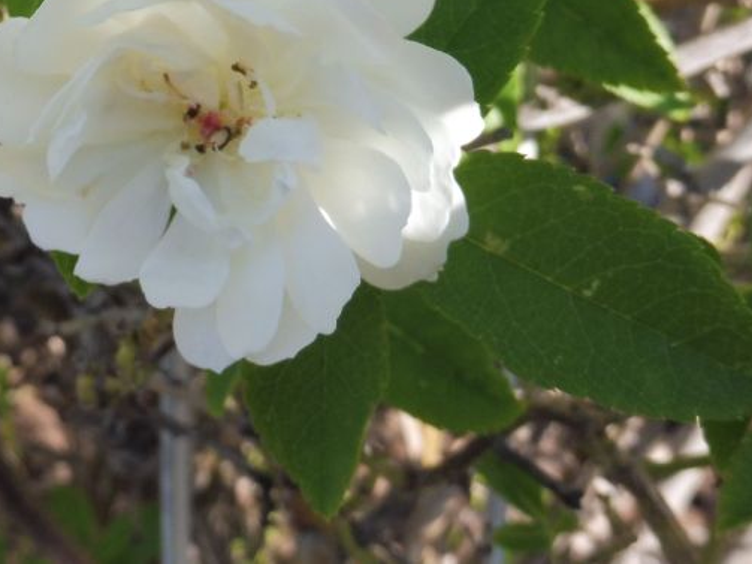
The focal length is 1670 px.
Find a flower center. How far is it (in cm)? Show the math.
Pixel: (222, 112)
Endpoints: (180, 144), (257, 83)
Size in pixels = sqrt((257 - 180)^2 + (144 - 83)^2) = 98 px
Real size: about 1.2 cm
Distance from the camera = focal length * real size / size in pixels = 1670 * 1.2 / 98 = 20.4 cm
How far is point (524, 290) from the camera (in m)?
0.194
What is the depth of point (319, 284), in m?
0.179
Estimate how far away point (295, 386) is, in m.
0.202
